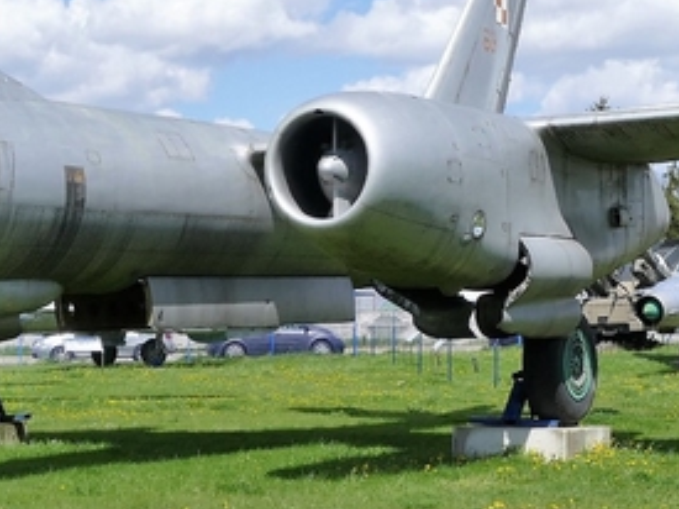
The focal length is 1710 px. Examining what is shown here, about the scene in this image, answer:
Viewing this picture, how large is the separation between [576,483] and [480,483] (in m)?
0.76

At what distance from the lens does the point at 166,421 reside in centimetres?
2173

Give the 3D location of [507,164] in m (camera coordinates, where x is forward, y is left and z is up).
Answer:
(14.61, -1.44, 0.77)

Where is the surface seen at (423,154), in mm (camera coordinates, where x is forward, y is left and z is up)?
(13299, -653, 780)

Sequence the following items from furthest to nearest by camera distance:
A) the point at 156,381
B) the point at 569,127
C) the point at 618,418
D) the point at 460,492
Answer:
the point at 156,381
the point at 618,418
the point at 569,127
the point at 460,492

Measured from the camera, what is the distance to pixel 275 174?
1379cm

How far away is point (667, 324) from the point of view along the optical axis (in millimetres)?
33785

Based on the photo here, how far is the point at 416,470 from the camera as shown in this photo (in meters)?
14.6

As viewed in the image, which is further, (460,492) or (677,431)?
(677,431)

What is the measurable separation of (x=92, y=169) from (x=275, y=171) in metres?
1.93

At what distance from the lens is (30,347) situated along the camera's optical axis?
59.7 m

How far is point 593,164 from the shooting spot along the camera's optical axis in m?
16.4

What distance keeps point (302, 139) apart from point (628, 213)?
4.24 m

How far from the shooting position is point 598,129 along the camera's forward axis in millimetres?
15596

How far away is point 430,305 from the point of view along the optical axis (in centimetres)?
1519

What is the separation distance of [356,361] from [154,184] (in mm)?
23505

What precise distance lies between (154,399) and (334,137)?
13.7 m

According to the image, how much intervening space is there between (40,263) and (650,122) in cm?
557

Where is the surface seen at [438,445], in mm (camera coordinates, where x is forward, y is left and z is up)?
(16945, -975, -1885)

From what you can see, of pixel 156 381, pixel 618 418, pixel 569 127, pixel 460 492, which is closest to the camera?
pixel 460 492

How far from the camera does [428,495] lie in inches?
505

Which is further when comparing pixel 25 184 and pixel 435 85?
pixel 435 85
